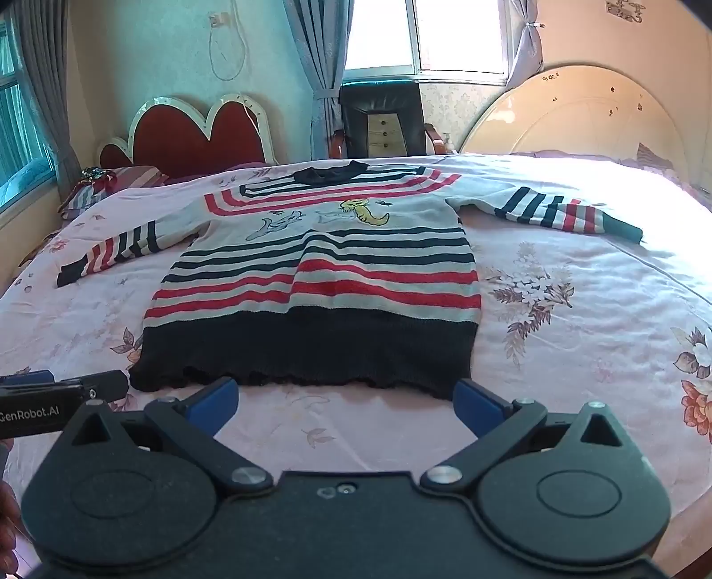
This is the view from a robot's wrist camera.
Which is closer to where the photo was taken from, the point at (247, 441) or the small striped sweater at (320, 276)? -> The point at (247, 441).
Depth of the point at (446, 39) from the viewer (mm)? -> 1384 millimetres.
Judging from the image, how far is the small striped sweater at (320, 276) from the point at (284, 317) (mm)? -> 67 millimetres.
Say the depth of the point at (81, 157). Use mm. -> 1679 millimetres.
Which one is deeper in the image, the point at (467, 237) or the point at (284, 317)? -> The point at (467, 237).
